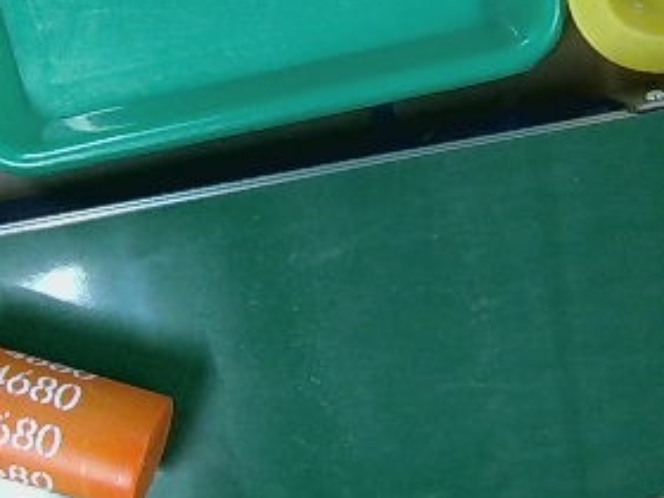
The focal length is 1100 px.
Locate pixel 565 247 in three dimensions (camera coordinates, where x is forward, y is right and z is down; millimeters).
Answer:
(405, 87, 0)

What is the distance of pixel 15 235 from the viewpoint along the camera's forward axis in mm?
424

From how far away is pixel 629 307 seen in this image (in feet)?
1.34

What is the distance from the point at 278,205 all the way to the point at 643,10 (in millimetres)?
167

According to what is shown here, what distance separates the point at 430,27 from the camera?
0.46 meters

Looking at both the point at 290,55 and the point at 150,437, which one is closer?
the point at 150,437

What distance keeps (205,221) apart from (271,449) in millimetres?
94

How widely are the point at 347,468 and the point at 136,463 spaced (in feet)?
0.27

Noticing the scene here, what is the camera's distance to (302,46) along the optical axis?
1.519 ft

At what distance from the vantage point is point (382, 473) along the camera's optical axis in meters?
0.43

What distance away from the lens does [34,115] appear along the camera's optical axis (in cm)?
47.6

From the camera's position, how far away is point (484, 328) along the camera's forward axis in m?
0.41

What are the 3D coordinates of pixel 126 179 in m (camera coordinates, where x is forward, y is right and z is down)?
(0.482, -0.089, -0.030)

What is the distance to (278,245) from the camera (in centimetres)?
41.5

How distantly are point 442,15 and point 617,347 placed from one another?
0.15 m

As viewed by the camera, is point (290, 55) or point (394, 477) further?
point (290, 55)

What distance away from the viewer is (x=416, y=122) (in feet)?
1.53

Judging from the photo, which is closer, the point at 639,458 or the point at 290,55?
the point at 639,458

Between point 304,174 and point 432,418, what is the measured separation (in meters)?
0.11

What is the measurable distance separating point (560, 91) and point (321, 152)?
0.343 ft

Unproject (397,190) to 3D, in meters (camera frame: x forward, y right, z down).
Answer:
(0.406, 0.024, -0.021)
